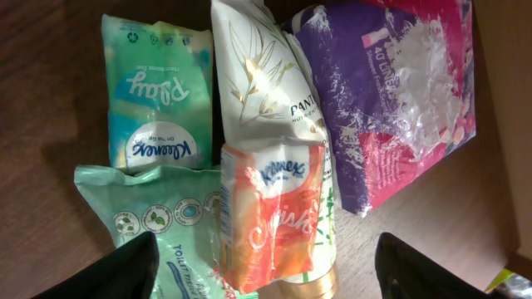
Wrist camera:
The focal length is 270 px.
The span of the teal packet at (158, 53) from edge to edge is 5 cm.
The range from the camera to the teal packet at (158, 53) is 13 cm.
